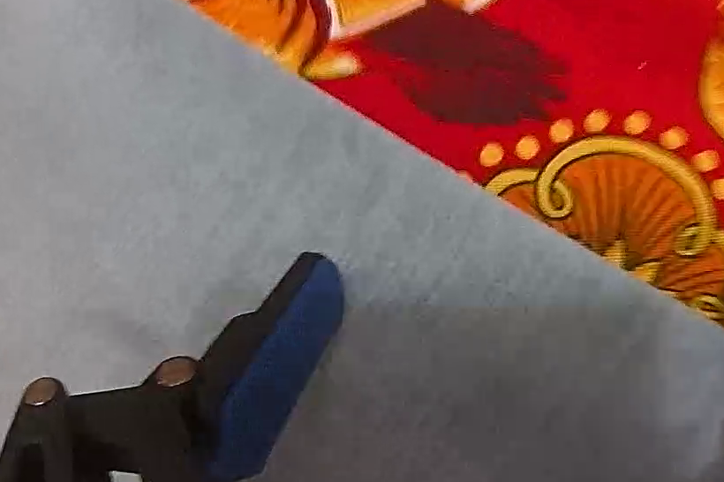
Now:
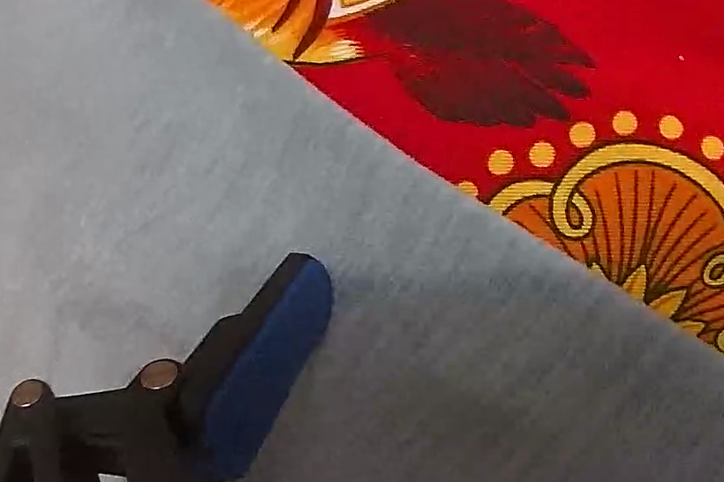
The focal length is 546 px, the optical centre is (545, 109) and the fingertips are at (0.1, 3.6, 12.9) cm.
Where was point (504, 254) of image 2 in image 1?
[506, 238]
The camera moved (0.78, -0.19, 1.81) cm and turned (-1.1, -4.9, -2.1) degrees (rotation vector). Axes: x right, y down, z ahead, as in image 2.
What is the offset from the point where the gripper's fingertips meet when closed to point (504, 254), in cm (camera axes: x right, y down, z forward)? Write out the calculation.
Same point in image 1: (506, 238)
Lens distortion: small
Corrected for the turn = (506, 238) rotated by (1.1, 4.9, 2.1) degrees = (548, 226)
Parallax in x = 548 − 504 = 44 px
Pixels from centre = 548 − 545 = 3 px
Depth = (focal length × move right − pixels from centre × move ahead) ÷ parallax = (546 × 0.78 − 3 × 1.81) ÷ 44 = (425.88 − 5.43) ÷ 44 = 420.45 ÷ 44 = 9.6 cm
Right of the camera = (x − centre x) × depth ÷ focal length = (504 − 545) × 9.6 ÷ 546 = -0.7 cm
Down from the camera = (y − centre y) × depth ÷ focal length = (254 − 109) × 9.6 ÷ 546 = 2.5 cm
Offset = (right, down, depth) − fingertips = (-0.7, 2.5, 9.6) − (0.1, 3.6, 12.9) = (-0.8, -1.1, -3.3) cm
Is that point where the fingertips would close? no
